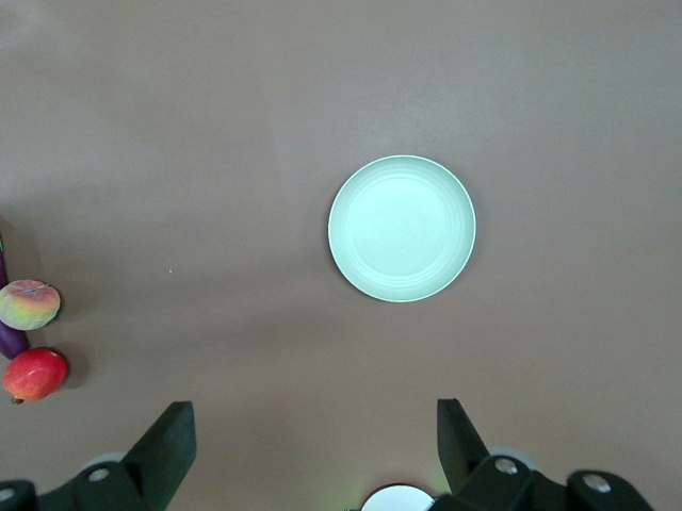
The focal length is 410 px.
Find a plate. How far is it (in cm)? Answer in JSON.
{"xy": [401, 217], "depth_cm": 64.3}
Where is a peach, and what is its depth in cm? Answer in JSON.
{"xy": [29, 302], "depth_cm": 61.0}
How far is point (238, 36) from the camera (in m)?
0.606
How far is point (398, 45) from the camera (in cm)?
60.6
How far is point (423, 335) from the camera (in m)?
0.680
